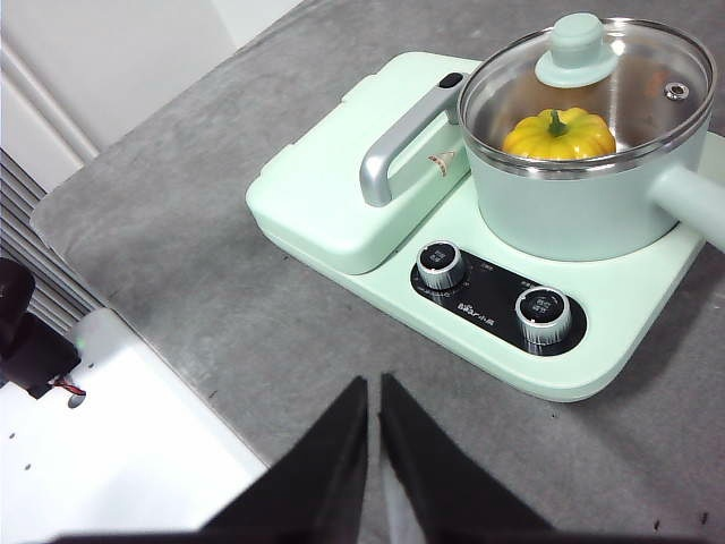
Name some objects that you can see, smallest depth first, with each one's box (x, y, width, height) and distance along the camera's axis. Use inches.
1. mint green pot: [458, 14, 267, 247]; 13.1 in
2. glass pot lid: [459, 14, 257, 165]; 13.1 in
3. mint green electric cooker: [247, 14, 478, 387]; 14.1 in

